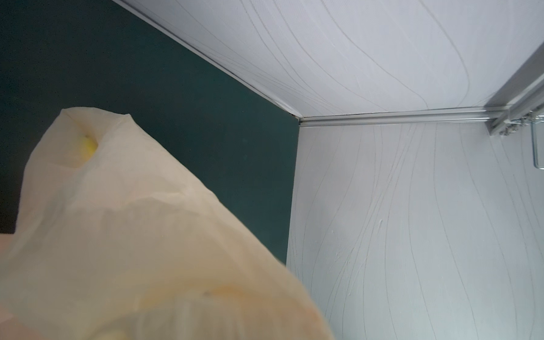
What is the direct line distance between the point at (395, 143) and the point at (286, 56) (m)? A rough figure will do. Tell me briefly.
~0.49 metres
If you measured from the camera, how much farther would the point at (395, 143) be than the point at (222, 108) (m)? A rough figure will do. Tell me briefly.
0.20 metres.
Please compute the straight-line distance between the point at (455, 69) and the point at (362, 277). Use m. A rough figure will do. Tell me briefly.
Approximately 0.61 metres.
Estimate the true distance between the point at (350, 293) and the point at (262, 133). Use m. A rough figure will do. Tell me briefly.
Straight line: 0.60 metres.
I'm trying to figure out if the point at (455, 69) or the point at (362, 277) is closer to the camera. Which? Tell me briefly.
Going with the point at (455, 69).
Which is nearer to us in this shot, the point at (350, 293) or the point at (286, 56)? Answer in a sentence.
It's the point at (286, 56).
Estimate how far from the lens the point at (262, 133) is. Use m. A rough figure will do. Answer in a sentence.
The depth is 0.61 metres.
